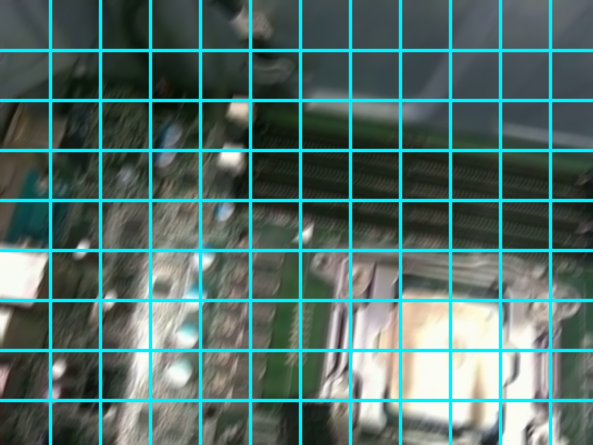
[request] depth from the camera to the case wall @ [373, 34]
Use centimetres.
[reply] 15.8
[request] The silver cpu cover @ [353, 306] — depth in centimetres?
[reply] 17.2
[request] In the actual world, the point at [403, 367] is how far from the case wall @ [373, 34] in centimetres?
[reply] 11.3
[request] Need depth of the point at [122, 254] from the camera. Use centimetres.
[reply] 17.4
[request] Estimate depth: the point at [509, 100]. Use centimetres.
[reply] 17.6
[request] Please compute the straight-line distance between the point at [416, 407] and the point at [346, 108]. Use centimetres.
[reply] 11.9
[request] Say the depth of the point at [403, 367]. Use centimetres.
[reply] 16.3
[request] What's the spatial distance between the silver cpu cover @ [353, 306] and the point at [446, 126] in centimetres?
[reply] 8.5
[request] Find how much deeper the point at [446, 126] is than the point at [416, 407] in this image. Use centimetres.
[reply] 3.9
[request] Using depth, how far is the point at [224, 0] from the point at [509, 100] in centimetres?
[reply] 10.8
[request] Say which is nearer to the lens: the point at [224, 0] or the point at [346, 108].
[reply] point at [224, 0]
